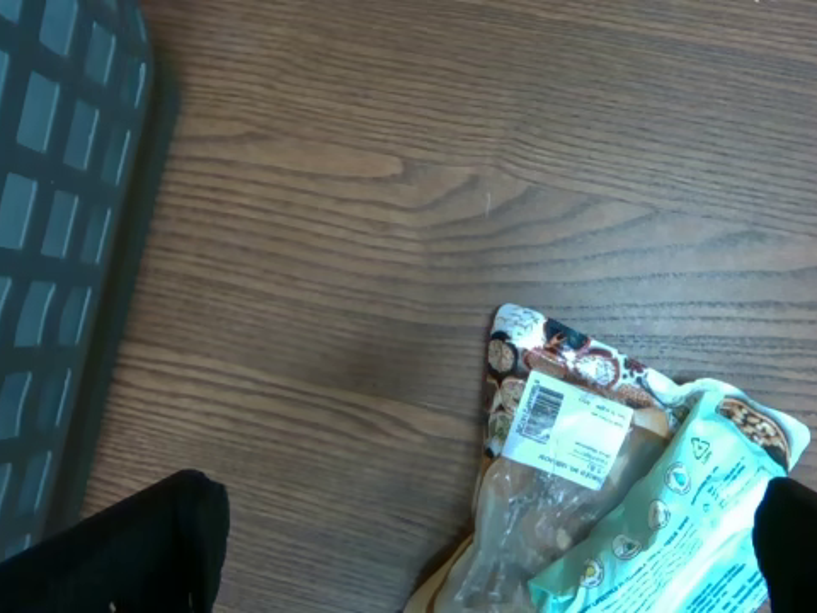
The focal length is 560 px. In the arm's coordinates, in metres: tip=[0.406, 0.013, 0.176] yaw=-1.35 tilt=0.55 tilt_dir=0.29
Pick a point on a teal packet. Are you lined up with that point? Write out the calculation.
Teal packet: at (661, 561)
Going straight down, the gripper lands at: (495, 416)
Offset right in the image ≈ 0.068 m
Offset up in the image ≈ -0.054 m
Image right, in the arm's axes = (cos(yaw), sin(yaw)) = (cos(-1.35), sin(-1.35)) = (0.219, -0.976)
Image up, in the arm's axes = (-sin(yaw), cos(yaw)) = (0.976, 0.219)
Move = offset right × image right + offset up × image up = 0.068 × (0.219, -0.976) + (-0.054) × (0.976, 0.219) = (-0.038, -0.078) m
Goal = tip + move = (0.406, 0.013) + (-0.038, -0.078) = (0.368, -0.065) m
Length of the move = √((-0.038)² + (-0.078)²) = 0.087 m
Lined up (within 0.02 m)? 0.087 ≥ 0.02, so no
